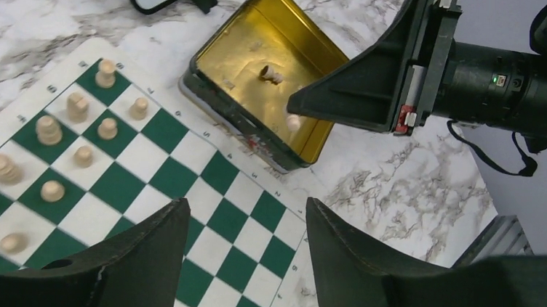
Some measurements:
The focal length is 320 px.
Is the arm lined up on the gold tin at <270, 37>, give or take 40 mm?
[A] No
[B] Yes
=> A
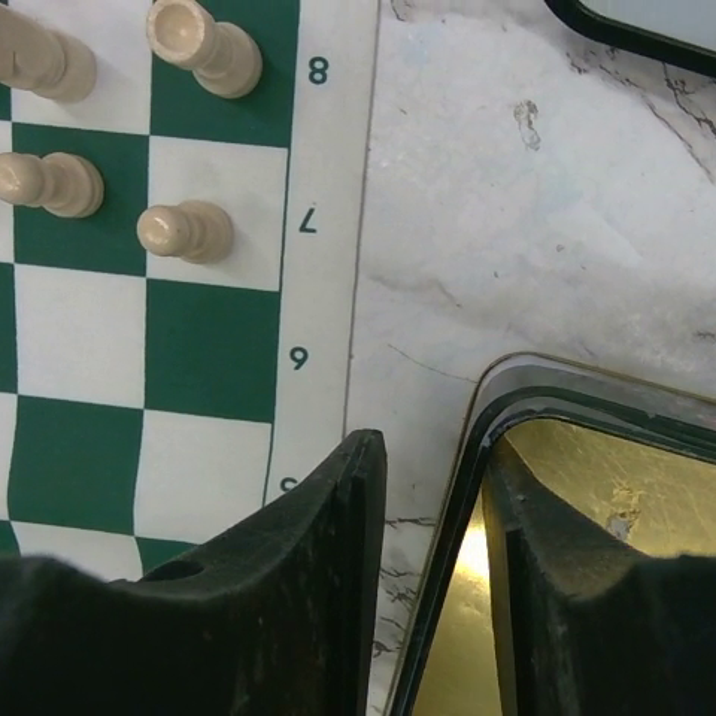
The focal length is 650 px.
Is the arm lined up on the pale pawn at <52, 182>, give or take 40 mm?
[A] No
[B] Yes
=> A
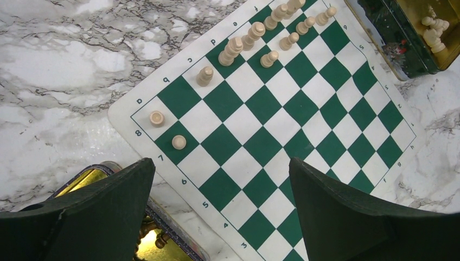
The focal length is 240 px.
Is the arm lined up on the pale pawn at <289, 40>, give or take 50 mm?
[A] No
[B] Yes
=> A
